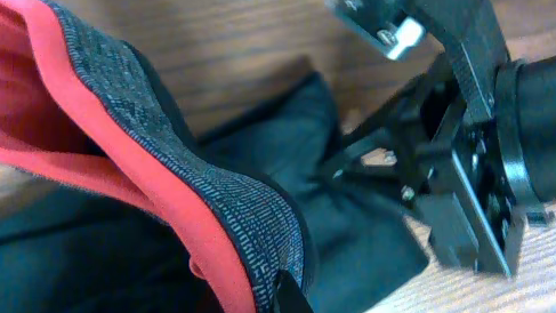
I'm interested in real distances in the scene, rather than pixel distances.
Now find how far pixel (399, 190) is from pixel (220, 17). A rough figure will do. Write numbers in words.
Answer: One hundred forty-five millimetres.
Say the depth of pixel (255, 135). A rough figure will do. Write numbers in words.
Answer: Two hundred twenty-six millimetres.
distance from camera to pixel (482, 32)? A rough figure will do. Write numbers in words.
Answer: One hundred fifty-four millimetres.
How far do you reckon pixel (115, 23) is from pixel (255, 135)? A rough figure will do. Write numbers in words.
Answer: One hundred five millimetres.
